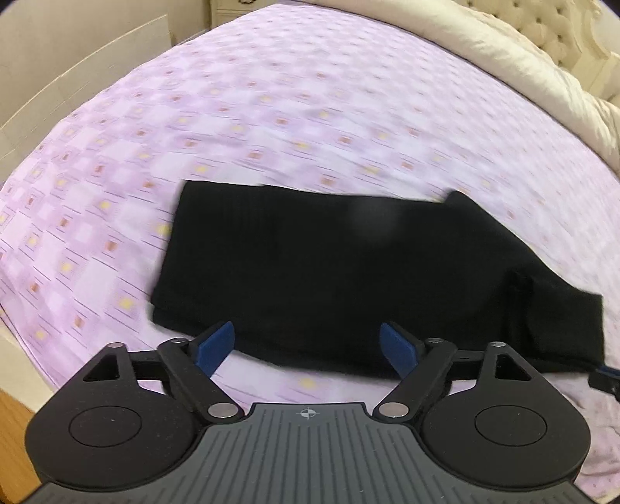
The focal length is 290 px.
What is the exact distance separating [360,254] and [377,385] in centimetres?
11.2

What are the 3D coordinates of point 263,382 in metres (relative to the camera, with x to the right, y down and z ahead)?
(-0.036, 0.088, 0.196)

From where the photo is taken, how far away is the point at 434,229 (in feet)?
0.881

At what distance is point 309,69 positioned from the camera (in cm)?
42.2

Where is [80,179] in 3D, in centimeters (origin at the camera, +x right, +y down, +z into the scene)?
(-27.4, -9.8, 24.6)

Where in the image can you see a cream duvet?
(522,65)

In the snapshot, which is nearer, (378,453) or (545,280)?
(378,453)

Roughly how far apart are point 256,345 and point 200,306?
5.3 centimetres

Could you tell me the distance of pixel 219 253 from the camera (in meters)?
0.225

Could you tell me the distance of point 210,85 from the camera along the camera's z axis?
1.195 feet

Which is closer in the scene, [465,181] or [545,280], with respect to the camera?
[545,280]

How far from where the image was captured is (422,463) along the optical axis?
43 mm

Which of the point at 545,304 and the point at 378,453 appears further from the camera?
the point at 545,304

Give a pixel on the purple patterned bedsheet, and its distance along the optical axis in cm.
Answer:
(271, 116), 34.0 cm

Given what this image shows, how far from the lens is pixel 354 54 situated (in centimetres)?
49.1

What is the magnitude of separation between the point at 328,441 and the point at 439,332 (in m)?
0.206

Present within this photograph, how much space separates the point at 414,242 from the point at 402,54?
0.592 metres

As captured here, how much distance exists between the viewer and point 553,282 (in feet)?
0.879

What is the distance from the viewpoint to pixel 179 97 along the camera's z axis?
1.120 feet

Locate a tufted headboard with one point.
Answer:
(558, 30)
